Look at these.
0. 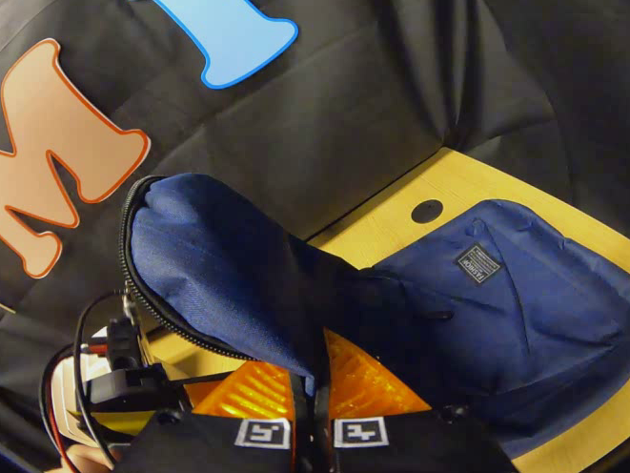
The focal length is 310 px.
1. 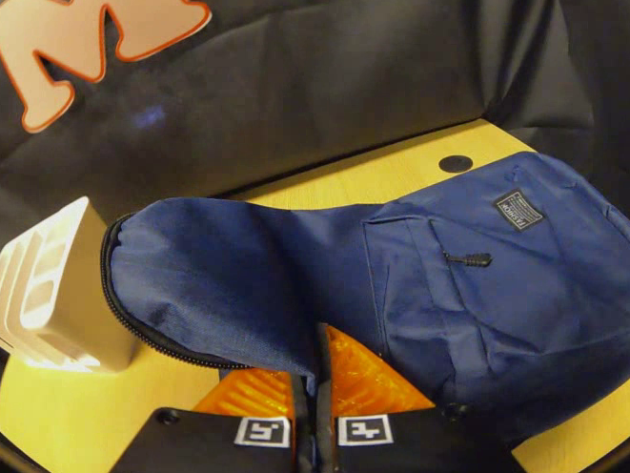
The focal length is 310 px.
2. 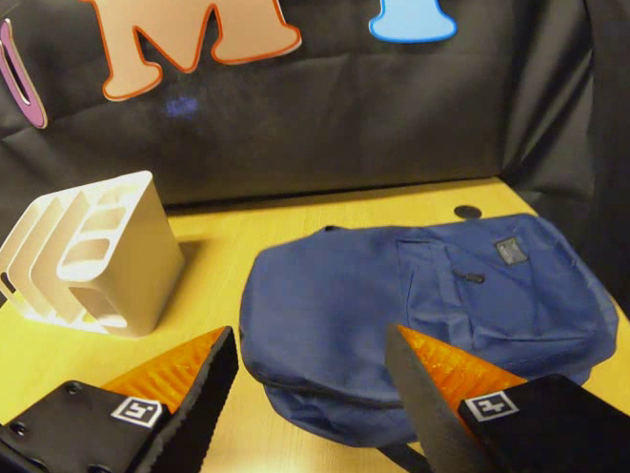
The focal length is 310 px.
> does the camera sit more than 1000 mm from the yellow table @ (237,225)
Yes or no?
no
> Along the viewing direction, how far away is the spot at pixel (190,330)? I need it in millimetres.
The camera is 396 mm from the spot at pixel (190,330).
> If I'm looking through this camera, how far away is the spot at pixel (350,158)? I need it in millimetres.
Its depth is about 531 mm.
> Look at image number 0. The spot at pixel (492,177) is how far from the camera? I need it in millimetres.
Somewhere near 404 mm.
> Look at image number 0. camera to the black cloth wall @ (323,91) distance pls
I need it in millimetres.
380 mm or so.
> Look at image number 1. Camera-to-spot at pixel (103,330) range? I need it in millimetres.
Roughly 283 mm.
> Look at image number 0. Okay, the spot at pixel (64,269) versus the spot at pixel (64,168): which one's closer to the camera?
The spot at pixel (64,168) is closer.
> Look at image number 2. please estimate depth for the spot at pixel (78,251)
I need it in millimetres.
It's roughly 335 mm from the lens.
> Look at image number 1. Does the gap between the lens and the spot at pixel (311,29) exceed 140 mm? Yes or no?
yes
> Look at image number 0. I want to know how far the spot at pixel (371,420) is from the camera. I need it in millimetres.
Its depth is about 75 mm.
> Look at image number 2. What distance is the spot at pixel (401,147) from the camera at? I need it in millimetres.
Roughly 521 mm.
